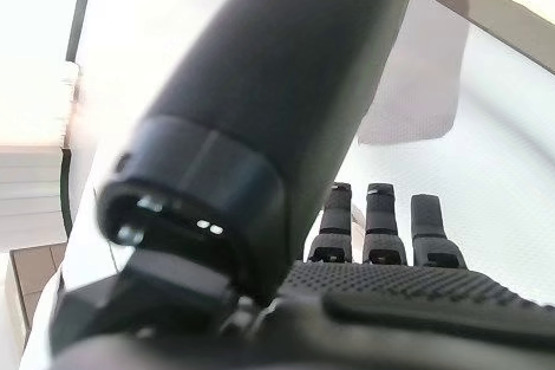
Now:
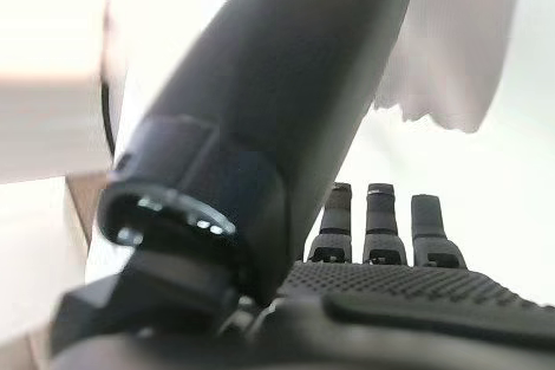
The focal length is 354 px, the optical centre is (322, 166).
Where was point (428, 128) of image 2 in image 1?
hidden
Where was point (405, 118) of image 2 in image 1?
hidden
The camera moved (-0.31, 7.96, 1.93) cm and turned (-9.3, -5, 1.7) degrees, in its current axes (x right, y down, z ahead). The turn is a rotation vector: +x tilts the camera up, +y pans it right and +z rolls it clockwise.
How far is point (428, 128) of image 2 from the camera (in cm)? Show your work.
Same point in image 1: hidden, so can't triangulate
Estimated depth ≈ 29.2 cm
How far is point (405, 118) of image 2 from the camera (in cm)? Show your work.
Same point in image 1: hidden, so can't triangulate
Estimated depth ≈ 30.2 cm
